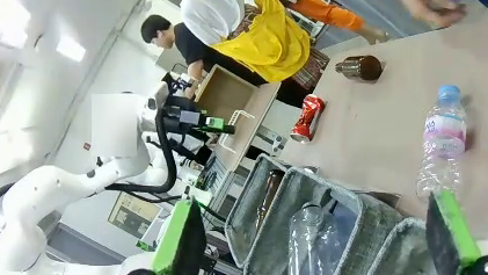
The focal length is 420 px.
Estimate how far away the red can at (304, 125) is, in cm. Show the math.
Real size ≈ 12.3 cm
Opposite edges: (299, 141), (316, 96)
Size in pixels = sqrt((316 - 299)^2 + (141 - 96)^2) = 48 px
Depth = focal length * real size / size in pixels = 420 * 12.3 / 48 = 107.6 cm
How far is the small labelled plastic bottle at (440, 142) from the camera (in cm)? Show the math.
Real size ≈ 5.2 cm
Opposite edges: (423, 140), (464, 146)
Size in pixels = sqrt((464 - 423)^2 + (146 - 140)^2) = 41 px
Depth = focal length * real size / size in pixels = 420 * 5.2 / 41 = 53.3 cm
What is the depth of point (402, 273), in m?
0.420
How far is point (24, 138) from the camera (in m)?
3.739
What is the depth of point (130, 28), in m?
5.249
